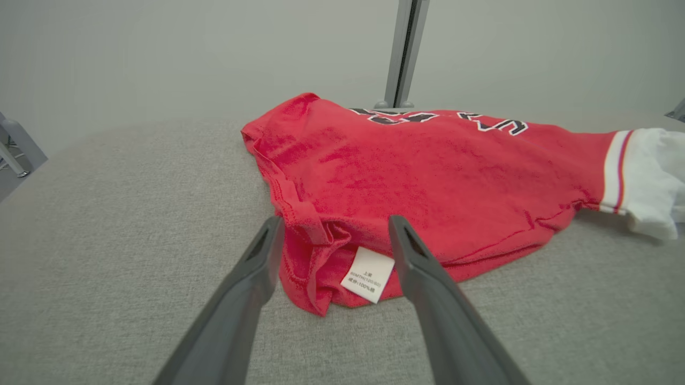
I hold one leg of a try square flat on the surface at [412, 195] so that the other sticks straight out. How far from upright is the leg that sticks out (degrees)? 23
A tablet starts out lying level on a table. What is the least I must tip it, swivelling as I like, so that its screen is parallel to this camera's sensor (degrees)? 47
